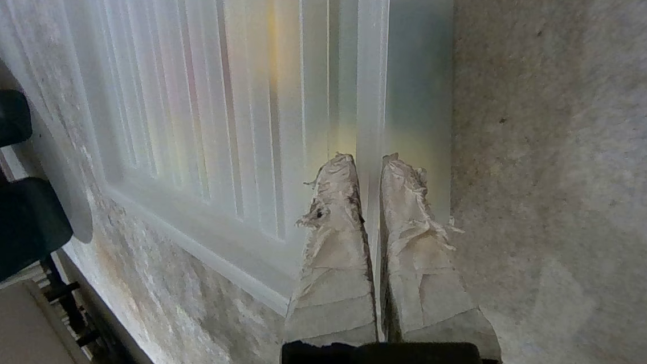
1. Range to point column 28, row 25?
66.8 cm
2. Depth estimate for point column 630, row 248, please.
15.6 cm
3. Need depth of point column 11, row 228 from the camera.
94.9 cm
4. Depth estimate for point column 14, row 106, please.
85.9 cm
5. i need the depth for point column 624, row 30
13.5 cm
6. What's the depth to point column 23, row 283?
121.0 cm
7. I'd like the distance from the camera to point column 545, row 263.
18.5 cm
